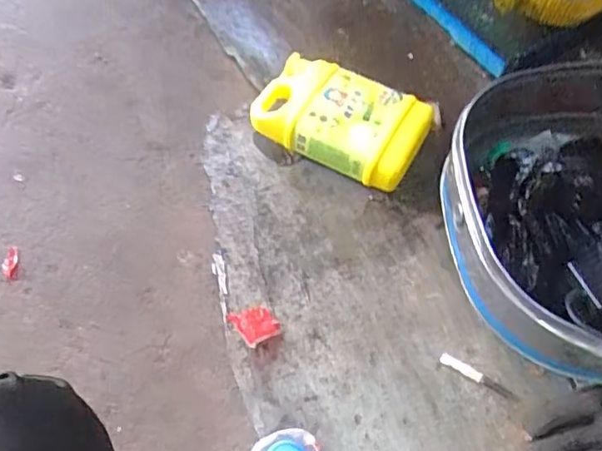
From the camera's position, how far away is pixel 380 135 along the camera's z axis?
2.339 feet

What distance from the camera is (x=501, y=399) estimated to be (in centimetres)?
61.8

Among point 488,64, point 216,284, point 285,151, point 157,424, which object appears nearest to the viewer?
point 157,424

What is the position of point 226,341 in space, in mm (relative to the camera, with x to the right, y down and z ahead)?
(-88, 136, 646)

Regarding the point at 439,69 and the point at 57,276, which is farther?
the point at 439,69

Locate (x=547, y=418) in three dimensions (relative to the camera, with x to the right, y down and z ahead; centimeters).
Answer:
(26.8, 21.0, 60.4)

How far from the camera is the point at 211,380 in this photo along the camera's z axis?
2.073 ft

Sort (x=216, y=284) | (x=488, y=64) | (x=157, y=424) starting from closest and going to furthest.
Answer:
(x=157, y=424), (x=216, y=284), (x=488, y=64)

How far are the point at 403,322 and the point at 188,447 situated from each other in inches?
11.00

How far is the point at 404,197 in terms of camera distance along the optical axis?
76.9 cm

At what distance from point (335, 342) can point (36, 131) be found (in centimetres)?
56.2

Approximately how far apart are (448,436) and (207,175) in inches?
17.87

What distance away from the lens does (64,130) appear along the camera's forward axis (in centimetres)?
83.4

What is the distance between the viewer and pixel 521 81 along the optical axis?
0.687m

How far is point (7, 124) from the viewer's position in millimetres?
863

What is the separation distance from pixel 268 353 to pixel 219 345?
5.9 centimetres

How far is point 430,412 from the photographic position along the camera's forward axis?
61.9 cm

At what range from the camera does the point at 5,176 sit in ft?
2.580

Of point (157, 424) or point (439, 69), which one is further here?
point (439, 69)

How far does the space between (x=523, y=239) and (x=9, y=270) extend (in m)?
0.615

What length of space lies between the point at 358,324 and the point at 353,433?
12.4 centimetres

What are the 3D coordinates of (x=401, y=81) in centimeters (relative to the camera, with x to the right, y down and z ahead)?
(16.9, -24.2, 92.8)

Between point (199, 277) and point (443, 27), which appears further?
point (443, 27)
